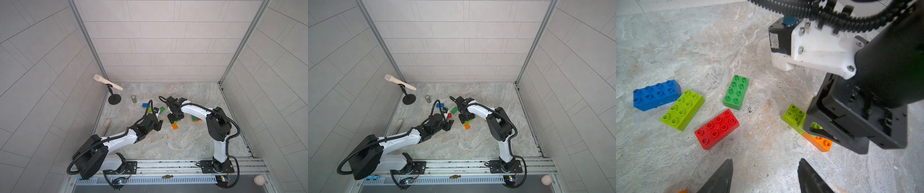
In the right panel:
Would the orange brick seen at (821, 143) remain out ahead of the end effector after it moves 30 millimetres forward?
Yes

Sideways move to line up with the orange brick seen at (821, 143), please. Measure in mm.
Right by 95 millimetres

